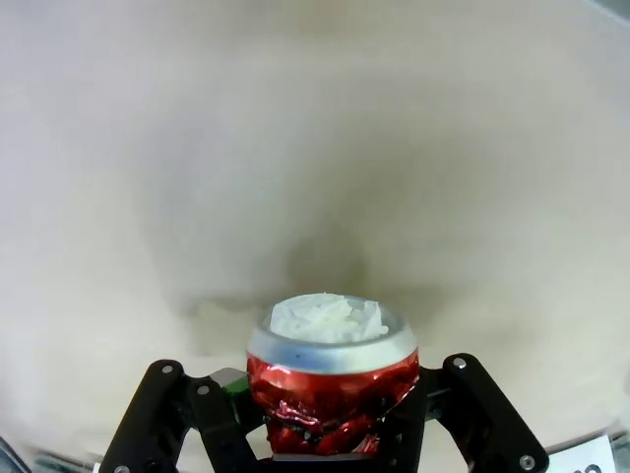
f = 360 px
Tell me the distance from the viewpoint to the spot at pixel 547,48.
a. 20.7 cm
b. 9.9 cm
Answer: b
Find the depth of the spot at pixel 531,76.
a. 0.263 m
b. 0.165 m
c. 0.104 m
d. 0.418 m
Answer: c
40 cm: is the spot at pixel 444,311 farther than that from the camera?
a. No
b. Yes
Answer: a
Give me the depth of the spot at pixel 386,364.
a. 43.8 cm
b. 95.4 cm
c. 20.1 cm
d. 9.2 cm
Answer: d
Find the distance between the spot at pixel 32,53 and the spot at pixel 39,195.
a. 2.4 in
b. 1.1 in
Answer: a
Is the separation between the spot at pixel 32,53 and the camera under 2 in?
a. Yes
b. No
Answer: b
